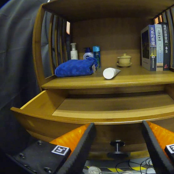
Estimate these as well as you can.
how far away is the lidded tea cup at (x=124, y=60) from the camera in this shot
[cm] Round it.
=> The depth is 51 cm.
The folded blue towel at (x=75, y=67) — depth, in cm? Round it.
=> Depth: 43 cm.
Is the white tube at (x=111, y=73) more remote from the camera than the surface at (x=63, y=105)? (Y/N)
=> N.
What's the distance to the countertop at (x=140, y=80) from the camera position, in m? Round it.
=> 0.29 m from the camera.
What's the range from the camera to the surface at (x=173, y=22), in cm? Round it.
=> Maybe 23 cm.
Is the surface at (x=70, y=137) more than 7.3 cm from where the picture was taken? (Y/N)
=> Y.
